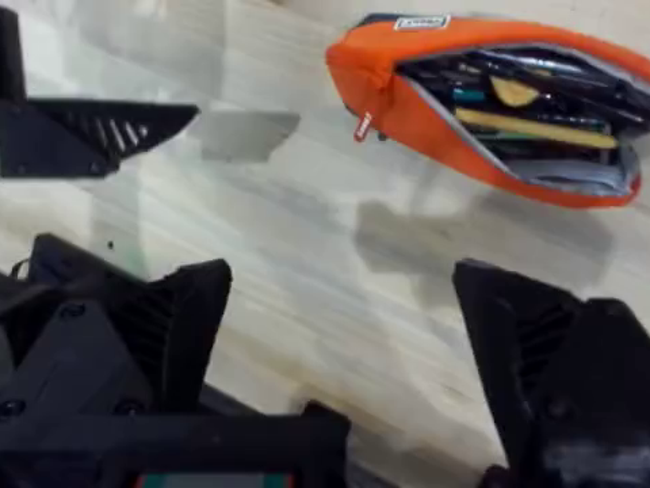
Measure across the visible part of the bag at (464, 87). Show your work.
Physical size: about 21.1 cm
Opposite edges: (329, 46), (632, 139)
Size in the image = sqrt((632 - 329)^2 + (139 - 46)^2) = 317 px
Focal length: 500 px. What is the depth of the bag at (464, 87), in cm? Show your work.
Depth = focal length * physical size / size in the image = 500 * 21.1 / 317 = 33.3 cm
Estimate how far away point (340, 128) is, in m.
0.418
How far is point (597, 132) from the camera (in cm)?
34.2
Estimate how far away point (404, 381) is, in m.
0.446
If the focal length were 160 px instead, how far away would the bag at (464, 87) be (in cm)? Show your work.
Depth = focal length * physical size / size in the image = 160 * 21.1 / 317 = 10.6 cm
